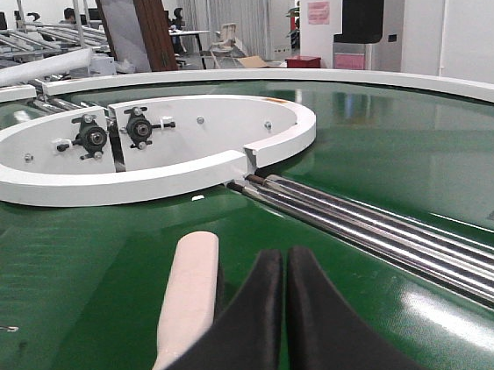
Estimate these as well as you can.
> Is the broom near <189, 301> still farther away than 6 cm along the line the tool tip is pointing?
yep
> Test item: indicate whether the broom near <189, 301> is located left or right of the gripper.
Left, as far as I can tell.
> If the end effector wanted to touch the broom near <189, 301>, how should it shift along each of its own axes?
Move the gripper 6.4 cm to the left, 12.4 cm down and 14.9 cm forward.
